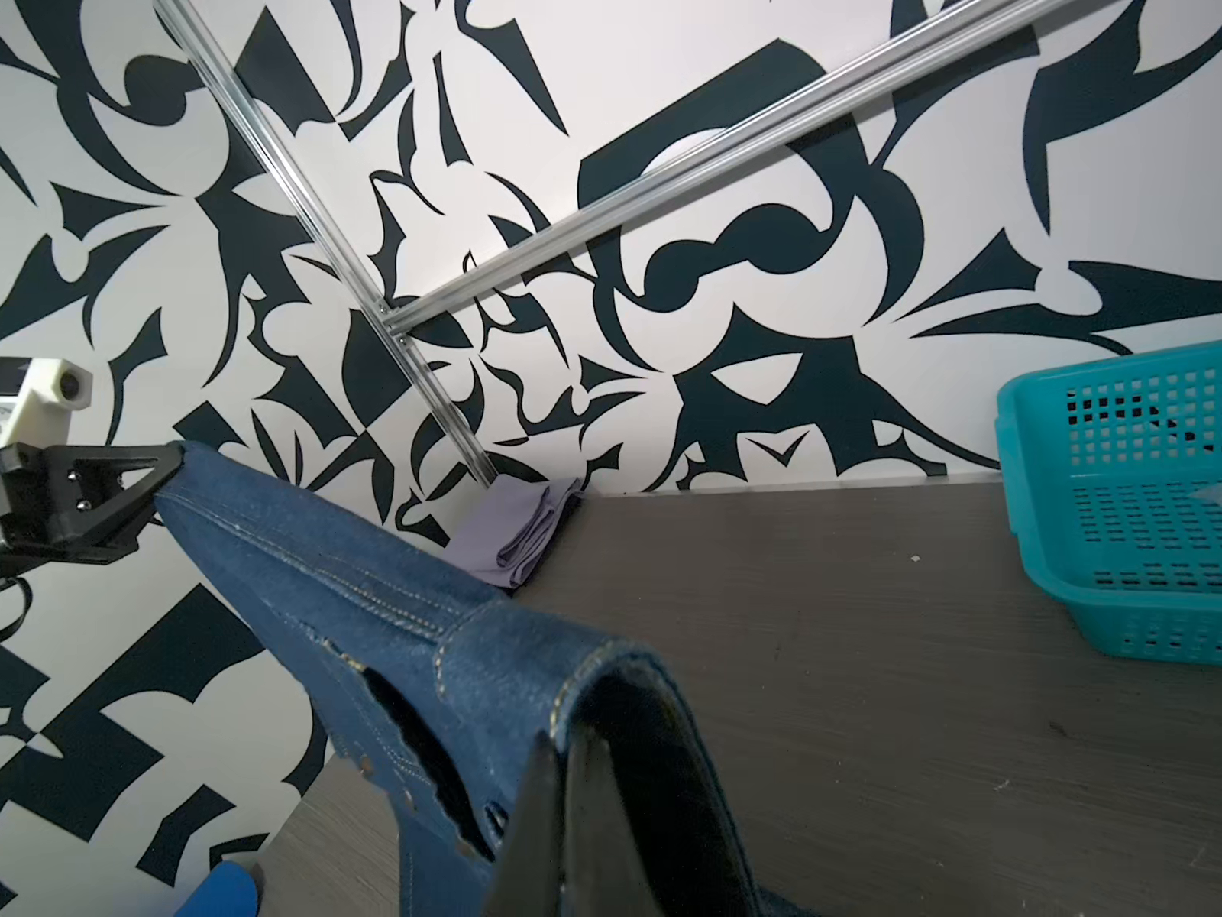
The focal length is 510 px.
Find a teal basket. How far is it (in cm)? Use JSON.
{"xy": [1169, 453], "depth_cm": 46.9}
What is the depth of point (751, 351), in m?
0.66
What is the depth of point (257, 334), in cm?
79.1
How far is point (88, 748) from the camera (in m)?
0.62
